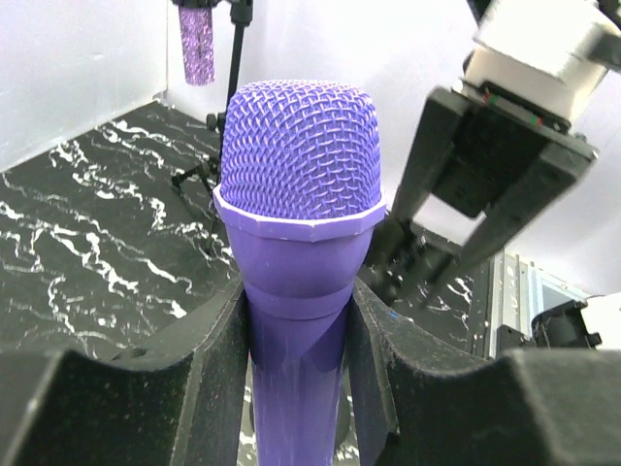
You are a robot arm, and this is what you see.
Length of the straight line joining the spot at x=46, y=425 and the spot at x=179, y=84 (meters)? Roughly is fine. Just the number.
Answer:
0.86
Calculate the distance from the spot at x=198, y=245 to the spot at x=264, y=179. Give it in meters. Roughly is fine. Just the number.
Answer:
0.47
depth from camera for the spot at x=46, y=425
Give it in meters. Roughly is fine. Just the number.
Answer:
0.03
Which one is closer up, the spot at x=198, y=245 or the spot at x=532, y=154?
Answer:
spot at x=532, y=154
